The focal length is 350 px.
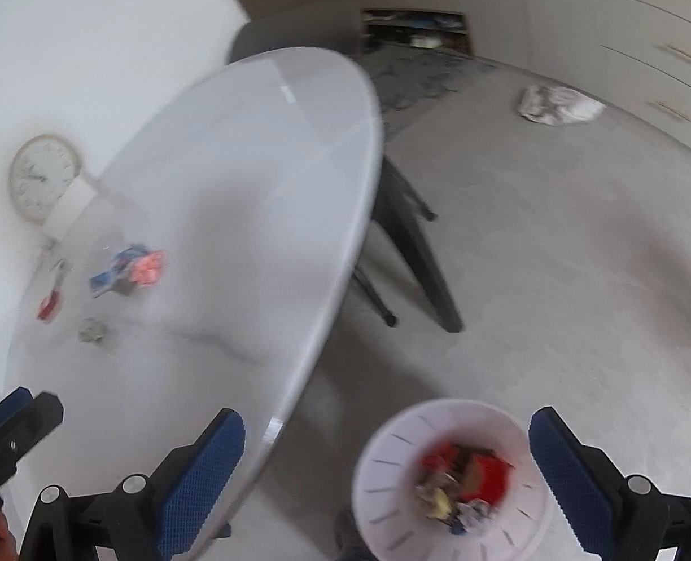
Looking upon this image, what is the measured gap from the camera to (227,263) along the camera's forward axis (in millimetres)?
346

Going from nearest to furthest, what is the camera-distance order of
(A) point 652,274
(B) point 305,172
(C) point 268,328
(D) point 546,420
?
(D) point 546,420 → (C) point 268,328 → (B) point 305,172 → (A) point 652,274

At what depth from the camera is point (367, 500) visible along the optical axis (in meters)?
0.40

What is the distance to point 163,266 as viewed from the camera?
40.1cm

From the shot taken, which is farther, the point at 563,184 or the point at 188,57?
the point at 563,184

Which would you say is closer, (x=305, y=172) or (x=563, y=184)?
(x=305, y=172)

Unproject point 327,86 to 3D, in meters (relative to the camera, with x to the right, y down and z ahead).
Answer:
(-0.034, -0.295, 0.471)

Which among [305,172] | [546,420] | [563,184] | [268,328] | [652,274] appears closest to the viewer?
[546,420]

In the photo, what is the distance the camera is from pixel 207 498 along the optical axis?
0.08 m

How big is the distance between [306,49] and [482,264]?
0.81 m

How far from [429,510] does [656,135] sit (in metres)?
1.71

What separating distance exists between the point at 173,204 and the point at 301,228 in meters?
0.28

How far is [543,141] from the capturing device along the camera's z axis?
1199 mm

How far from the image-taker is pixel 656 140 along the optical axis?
974 millimetres

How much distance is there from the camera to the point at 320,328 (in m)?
0.27

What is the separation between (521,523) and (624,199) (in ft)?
3.82

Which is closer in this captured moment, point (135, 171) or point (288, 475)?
point (135, 171)

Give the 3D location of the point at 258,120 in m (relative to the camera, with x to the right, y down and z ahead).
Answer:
(-0.140, -0.252, 0.496)

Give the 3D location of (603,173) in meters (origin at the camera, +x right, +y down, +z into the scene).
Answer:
(0.961, -0.441, 1.016)

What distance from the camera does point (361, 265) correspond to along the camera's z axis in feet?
4.02

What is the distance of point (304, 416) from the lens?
103.2 cm

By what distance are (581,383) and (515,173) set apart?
0.81 meters

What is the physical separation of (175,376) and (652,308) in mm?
1166
